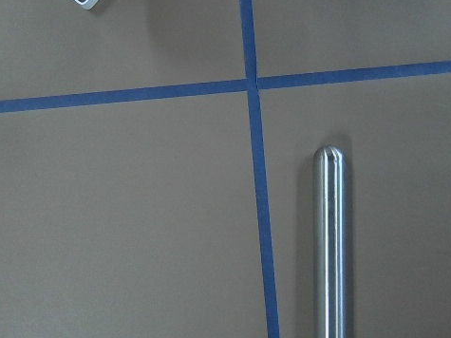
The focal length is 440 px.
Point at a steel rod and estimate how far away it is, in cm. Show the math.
Pixel: (328, 262)
Edges: (314, 265), (346, 265)
Size in the image = 346 − 314 = 32 px
Physical size ≈ 2.4 cm
Distance from the camera = focal length × physical size / size in the image = 440 × 2.4 / 32 = 33.0 cm
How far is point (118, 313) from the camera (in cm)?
36.8
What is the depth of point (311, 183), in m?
0.36
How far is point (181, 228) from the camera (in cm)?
36.4
